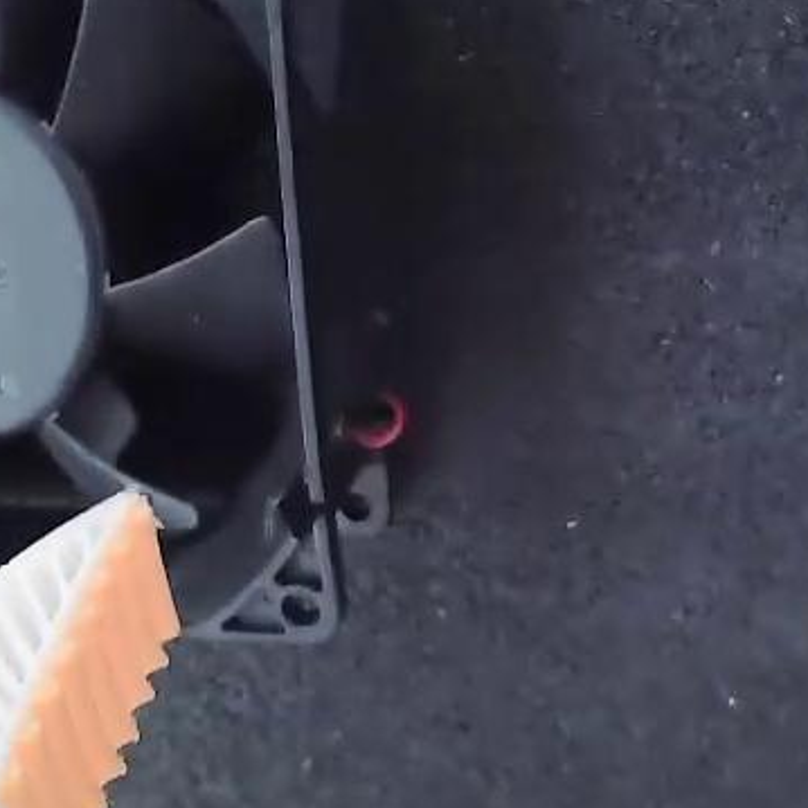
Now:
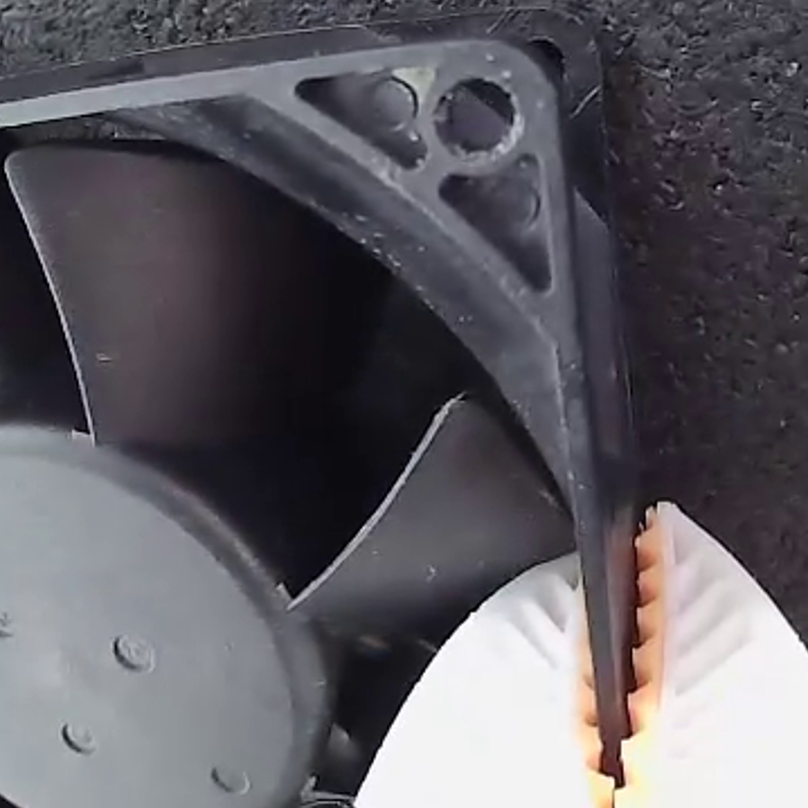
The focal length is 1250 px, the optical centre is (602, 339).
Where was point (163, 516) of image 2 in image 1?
[47, 136]
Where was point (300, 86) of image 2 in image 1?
out of view
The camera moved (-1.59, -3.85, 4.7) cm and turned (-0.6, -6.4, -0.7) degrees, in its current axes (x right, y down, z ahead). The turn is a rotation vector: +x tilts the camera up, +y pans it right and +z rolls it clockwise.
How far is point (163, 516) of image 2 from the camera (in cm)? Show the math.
Same point in image 1: (47, 136)
Lens distortion: too large to triangulate
Estimated depth ≈ 8.7 cm
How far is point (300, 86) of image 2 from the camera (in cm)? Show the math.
Same point in image 1: out of view, so can't triangulate
Estimated depth ≈ 7.2 cm
